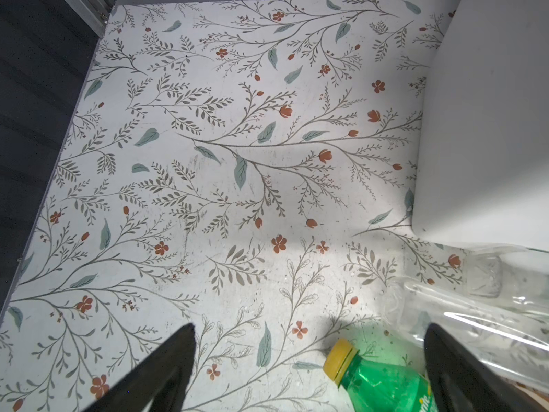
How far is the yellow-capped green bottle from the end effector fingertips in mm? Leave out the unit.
119
